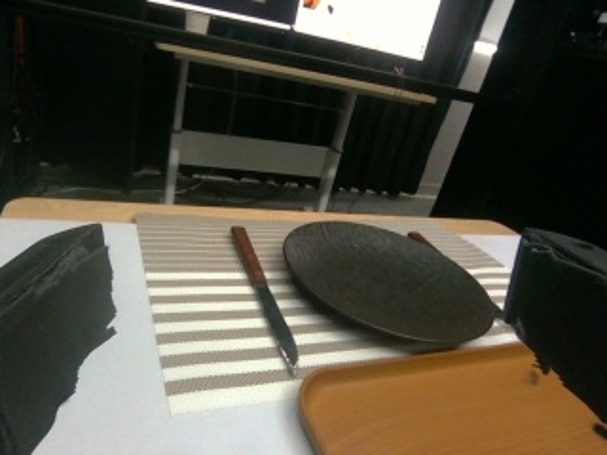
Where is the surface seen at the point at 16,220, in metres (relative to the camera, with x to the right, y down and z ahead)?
(-0.279, -0.006, 0.376)

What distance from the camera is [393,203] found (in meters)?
2.735

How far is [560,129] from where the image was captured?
1389mm

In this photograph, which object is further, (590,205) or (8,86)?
(590,205)

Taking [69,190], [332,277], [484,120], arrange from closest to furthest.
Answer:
[332,277]
[484,120]
[69,190]

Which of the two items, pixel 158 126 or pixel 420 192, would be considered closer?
pixel 158 126

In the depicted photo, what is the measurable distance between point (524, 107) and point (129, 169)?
4.786 ft

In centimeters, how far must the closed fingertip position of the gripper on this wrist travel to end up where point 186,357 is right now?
20.1

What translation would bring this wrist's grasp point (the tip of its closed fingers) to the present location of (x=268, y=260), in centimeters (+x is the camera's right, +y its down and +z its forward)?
(-3.7, 2.7, 31.4)

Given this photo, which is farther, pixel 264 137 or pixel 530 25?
pixel 264 137

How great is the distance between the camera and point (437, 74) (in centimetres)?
246.7

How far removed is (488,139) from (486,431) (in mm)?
1444

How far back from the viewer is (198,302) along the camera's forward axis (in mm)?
335

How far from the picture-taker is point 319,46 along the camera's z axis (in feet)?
6.966

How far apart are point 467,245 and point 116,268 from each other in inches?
18.45

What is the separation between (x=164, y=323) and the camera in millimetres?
303

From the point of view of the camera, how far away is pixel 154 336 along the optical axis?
288mm

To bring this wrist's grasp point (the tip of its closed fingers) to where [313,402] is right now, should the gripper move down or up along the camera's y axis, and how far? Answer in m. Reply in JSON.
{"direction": "down", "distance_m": 0.106}

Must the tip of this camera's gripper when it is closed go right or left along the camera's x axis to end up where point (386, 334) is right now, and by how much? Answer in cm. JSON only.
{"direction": "right", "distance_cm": 6.8}

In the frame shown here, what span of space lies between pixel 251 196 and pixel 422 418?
2063mm

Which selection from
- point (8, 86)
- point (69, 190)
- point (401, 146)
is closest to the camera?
point (8, 86)

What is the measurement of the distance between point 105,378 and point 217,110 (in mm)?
1893

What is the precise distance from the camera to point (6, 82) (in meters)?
1.170

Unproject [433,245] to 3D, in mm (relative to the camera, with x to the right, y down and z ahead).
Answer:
(162, 23, 533)

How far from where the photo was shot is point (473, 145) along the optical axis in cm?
159.9

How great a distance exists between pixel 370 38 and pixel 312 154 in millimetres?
675

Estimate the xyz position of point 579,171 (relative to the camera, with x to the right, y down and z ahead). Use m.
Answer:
(0.847, -0.173, 1.338)
